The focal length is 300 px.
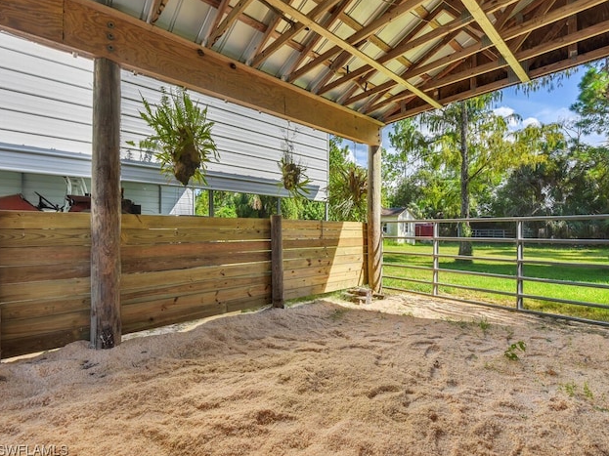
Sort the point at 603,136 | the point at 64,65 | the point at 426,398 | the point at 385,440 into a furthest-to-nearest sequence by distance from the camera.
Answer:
the point at 603,136 > the point at 64,65 > the point at 426,398 > the point at 385,440

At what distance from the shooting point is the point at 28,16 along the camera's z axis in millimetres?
2051

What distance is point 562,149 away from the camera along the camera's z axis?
19.6 m

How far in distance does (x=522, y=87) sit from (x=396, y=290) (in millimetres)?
6090

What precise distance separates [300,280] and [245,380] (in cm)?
230

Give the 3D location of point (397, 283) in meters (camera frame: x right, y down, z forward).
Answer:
(1.91, 1.15, 6.22)

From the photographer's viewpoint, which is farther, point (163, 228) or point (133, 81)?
point (133, 81)

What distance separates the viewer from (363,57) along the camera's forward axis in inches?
112

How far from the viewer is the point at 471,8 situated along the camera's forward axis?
7.37 ft

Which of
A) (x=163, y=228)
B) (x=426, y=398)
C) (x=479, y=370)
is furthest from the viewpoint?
(x=163, y=228)

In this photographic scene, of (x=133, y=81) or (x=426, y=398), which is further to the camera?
(x=133, y=81)

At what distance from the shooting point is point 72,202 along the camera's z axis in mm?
3156

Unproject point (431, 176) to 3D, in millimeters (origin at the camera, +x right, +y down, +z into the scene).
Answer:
(5762, -2348, 13703)

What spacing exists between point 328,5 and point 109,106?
186cm

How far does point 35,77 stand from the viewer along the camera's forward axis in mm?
4078

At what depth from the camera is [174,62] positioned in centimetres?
268

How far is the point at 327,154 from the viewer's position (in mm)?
7893

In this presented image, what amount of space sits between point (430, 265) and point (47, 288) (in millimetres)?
9602

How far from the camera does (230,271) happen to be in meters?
3.42

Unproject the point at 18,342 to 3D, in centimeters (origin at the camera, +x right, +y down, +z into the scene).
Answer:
(-206, 82, 218)

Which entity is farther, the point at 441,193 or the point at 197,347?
the point at 441,193

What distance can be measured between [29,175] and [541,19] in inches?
250

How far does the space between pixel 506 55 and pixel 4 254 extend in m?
4.47
